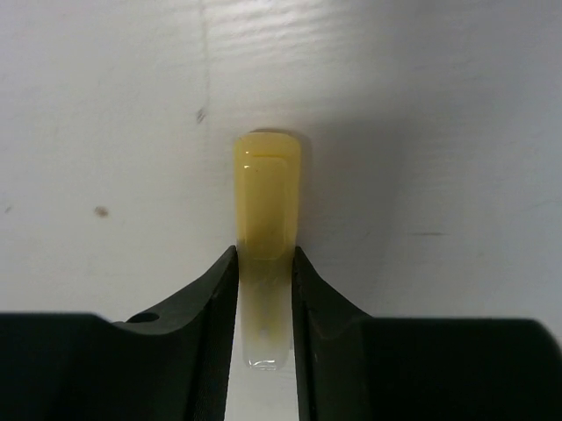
**What's the z-distance of the spot at pixel (508, 124) from the camera in cm? Return JSON.**
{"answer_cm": 10.4}

**distance camera the spot at pixel (417, 199)
Give it in cm. Return JSON.**
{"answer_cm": 12.2}

**need distance the spot at pixel (543, 235) to the spot at pixel (417, 199)
Give it in cm. Return JSON.**
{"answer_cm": 4.5}

**Where along the depth axis is the spot at pixel (81, 148), counting from the camera in cm? Return JSON.**
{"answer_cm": 14.1}

**Please tell me the depth of the spot at pixel (210, 391) as seen from the camera. Give it in cm. Return JSON.**
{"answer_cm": 8.3}

**If I'm looking through this camera, how far away is the spot at pixel (543, 235) in cm? Return JSON.**
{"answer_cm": 12.0}

**How far is the spot at pixel (325, 196) from me, looking through this camera in cm? Return JSON.**
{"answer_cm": 12.9}

